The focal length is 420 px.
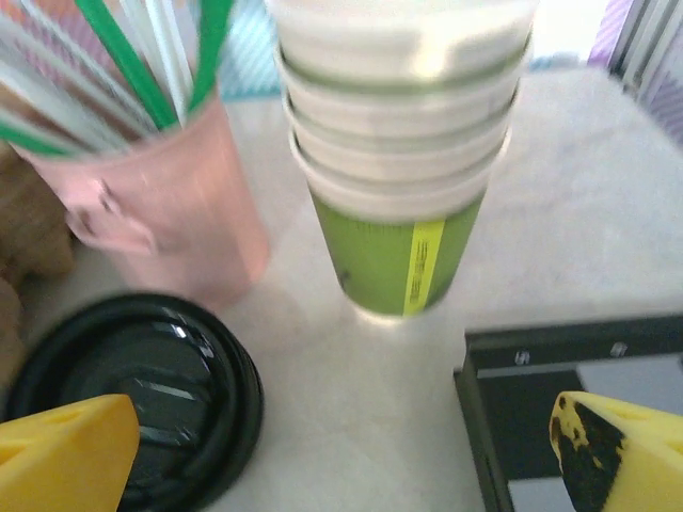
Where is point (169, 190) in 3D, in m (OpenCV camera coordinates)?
(-0.073, -0.029, 0.183)

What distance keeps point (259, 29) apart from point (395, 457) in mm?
385

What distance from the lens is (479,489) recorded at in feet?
0.589

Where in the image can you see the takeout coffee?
(400, 251)

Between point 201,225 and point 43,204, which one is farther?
point 43,204

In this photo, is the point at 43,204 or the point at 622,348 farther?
the point at 43,204

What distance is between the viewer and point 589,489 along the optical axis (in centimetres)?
8.1

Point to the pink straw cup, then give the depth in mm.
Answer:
[160,203], 185 mm

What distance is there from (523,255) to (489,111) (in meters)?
0.153

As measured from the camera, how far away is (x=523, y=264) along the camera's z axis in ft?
0.834

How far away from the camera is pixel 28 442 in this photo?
2.75 inches

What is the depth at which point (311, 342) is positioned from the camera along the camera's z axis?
0.233m

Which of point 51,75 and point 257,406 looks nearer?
point 257,406

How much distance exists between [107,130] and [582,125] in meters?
0.343

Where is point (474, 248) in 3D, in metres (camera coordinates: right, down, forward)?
(0.087, -0.006, 0.266)

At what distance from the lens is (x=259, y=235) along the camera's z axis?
0.851 ft

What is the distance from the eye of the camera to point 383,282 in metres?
0.197

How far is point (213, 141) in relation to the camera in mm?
192

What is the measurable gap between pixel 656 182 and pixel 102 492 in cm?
35.4
